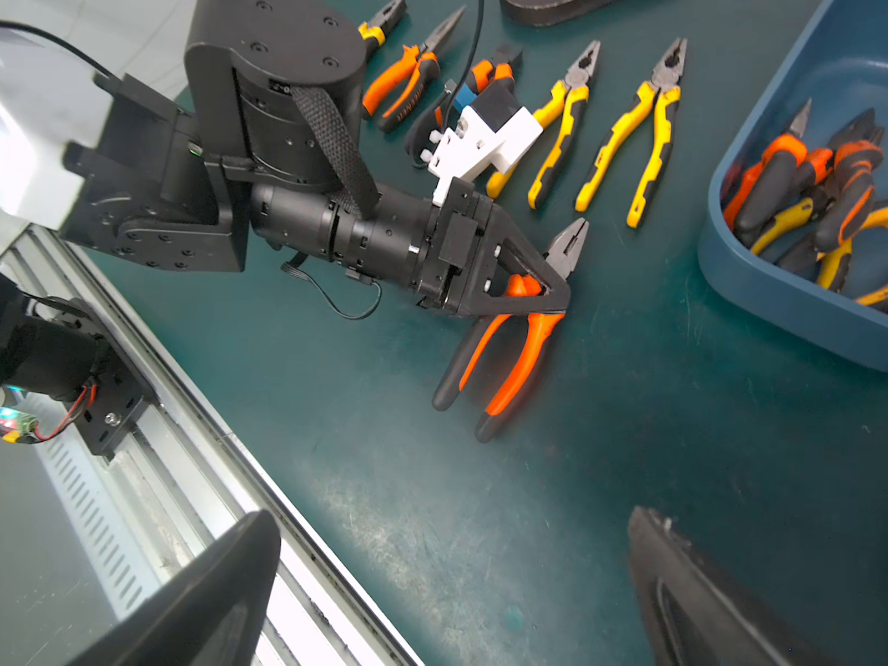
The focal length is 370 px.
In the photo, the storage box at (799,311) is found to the right of the gripper.
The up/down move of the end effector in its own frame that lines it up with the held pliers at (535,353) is 2 inches down.
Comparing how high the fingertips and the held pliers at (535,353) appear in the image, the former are lower.
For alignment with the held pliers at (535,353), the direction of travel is right.
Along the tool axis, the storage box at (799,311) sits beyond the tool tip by 5 inches.
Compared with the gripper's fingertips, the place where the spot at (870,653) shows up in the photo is lower.
